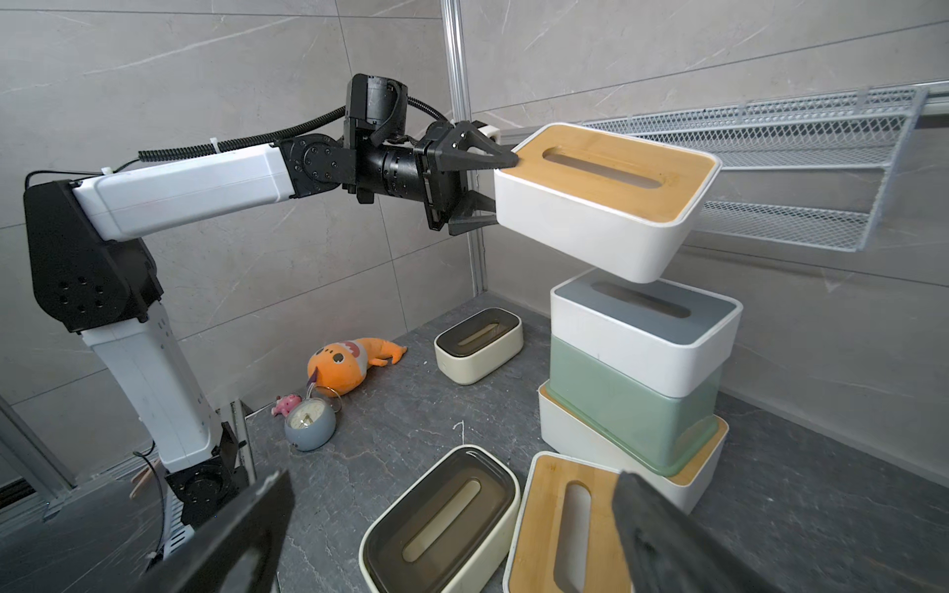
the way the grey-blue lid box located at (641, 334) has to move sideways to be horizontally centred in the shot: left.
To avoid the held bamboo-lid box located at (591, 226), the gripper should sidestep left.
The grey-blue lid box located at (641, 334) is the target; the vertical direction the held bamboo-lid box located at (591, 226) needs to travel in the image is down.
